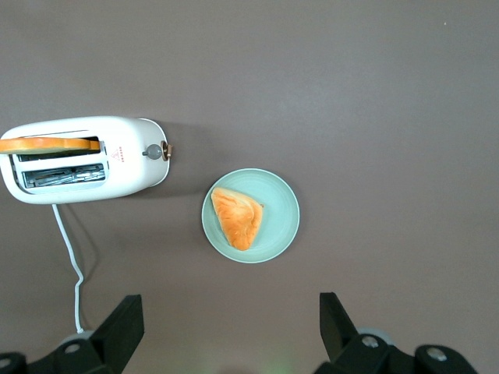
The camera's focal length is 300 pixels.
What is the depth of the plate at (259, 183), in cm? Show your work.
Real span ~ 19.8 cm
Edges: (202, 215), (299, 215)
Span in pixels = 299 - 202 = 97 px
Distance = focal length * real span / span in pixels = 300 * 19.8 / 97 = 61.2 cm
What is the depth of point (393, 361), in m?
0.09
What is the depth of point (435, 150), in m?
0.61
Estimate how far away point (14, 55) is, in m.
0.58
